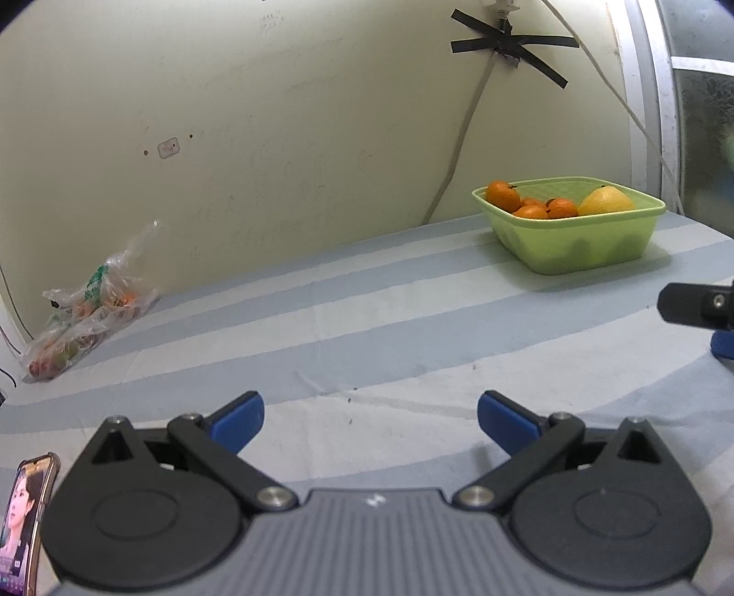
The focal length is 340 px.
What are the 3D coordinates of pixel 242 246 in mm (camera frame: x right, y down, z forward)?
(-197, -101, 472)

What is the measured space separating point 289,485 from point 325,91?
44.5cm

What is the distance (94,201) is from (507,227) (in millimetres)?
585

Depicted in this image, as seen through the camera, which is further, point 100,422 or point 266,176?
point 266,176

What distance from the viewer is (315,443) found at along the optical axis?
17.7cm

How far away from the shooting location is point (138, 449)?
0.066 meters

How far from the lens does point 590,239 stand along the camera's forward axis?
0.238m

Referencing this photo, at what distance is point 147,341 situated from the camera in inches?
13.70

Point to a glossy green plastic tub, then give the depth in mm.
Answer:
[578,239], 238 mm

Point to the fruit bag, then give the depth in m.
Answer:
(83, 317), 0.387 m

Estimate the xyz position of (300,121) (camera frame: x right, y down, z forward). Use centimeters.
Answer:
(-10.0, -25.8, 39.7)

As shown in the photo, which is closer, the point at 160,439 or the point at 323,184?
the point at 160,439

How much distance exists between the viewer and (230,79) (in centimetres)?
34.8

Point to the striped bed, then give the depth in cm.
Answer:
(367, 330), 26.3 cm

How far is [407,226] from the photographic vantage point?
49.2cm

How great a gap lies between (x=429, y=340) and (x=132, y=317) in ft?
1.490

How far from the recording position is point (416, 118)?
0.413m

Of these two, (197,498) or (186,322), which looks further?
(186,322)

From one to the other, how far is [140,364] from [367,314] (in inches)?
9.84

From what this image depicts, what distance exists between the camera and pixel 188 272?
18.70 inches
